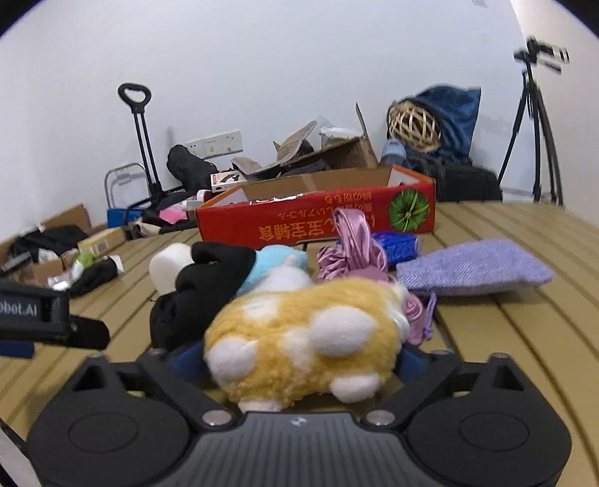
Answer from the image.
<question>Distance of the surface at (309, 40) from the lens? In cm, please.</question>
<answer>Approximately 83.3 cm.</answer>
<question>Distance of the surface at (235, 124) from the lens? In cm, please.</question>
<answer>Approximately 101.0 cm.</answer>
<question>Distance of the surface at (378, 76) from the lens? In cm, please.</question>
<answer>Approximately 87.3 cm.</answer>
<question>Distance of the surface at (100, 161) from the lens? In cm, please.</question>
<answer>Approximately 108.9 cm.</answer>
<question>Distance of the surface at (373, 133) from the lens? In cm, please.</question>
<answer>Approximately 98.1 cm.</answer>
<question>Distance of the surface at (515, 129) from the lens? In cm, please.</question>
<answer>Approximately 68.9 cm.</answer>
